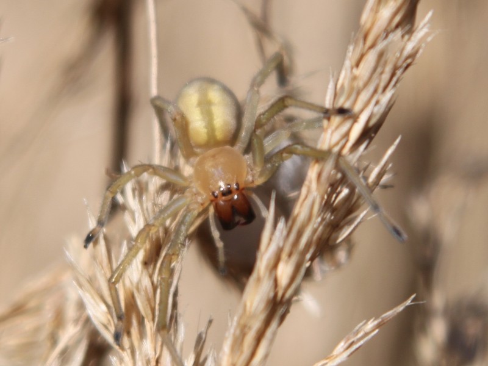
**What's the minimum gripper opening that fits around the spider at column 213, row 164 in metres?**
I'd put it at 0.020 m.

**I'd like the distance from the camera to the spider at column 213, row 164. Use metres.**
Roughly 0.050 m from the viewpoint.

